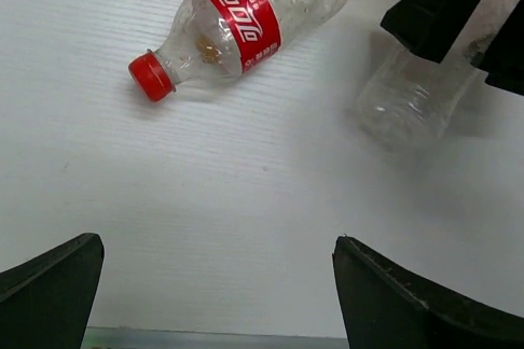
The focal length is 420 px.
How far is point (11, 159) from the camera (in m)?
0.291
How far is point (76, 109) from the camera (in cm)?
29.7
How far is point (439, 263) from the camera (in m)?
0.365
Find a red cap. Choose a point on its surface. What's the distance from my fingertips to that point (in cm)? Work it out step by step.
Where the fingertips would meet: at (215, 244), depth ≈ 14.9 cm
Red cap: at (147, 69), depth ≈ 26.4 cm
Forward = object depth - fingertip depth = 26.4 - 14.9 = 11.5 cm
Right of the fingertips ≈ -4.7 cm
Down from the fingertips ≈ -9.6 cm
Total distance = √(forward² + right² + down²) = √(11.5² + (-4.7)² + (-9.6)²) = 15.7 cm
